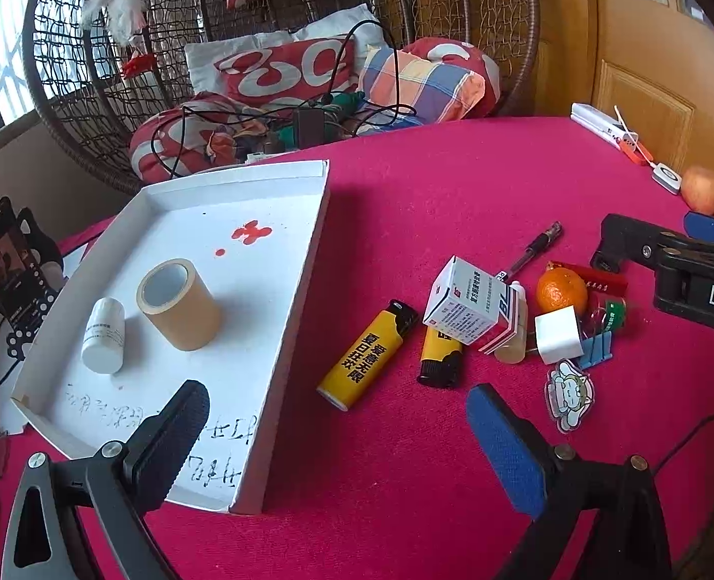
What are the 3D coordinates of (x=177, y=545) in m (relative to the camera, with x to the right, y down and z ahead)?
(-0.103, 0.150, 0.112)

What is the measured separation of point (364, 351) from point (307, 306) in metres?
0.06

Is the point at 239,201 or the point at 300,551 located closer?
the point at 300,551

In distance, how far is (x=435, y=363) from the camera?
17.4cm

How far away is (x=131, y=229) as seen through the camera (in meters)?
0.30

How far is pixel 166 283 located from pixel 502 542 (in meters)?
0.27

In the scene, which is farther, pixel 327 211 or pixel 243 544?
pixel 327 211

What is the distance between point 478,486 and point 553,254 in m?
0.20

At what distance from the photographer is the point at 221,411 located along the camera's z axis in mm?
172

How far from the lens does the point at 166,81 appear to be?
571mm

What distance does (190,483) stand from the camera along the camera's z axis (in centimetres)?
14.0

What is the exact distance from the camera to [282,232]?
11.10 inches

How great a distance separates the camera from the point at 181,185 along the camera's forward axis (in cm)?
31.7

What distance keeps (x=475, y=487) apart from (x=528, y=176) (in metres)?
0.34

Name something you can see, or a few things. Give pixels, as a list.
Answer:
- phone (6, 264)
- black paw-shaped stand (21, 342)

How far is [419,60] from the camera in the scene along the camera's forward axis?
48.9cm

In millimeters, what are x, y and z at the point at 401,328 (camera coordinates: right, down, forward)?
(28, 24, 193)

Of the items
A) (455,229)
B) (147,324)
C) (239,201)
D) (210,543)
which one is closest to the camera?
(210,543)
